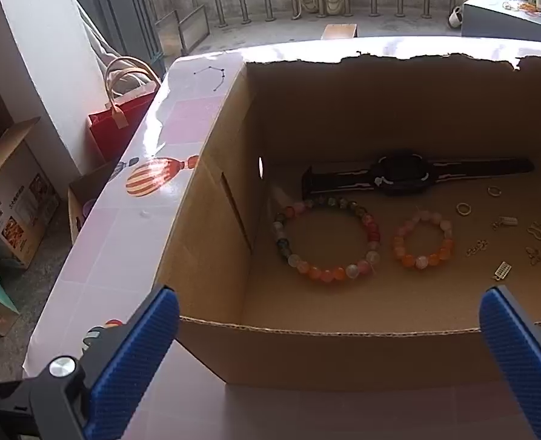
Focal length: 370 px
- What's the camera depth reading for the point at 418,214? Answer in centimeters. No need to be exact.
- Roughly 29 centimetres from the viewpoint.
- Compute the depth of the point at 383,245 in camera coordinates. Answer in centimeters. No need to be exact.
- About 28 centimetres.
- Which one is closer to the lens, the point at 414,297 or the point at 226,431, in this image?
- the point at 226,431
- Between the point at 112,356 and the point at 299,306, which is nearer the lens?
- Closer: the point at 112,356
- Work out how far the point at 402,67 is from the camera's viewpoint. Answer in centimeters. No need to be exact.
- I'd say 27 centimetres.
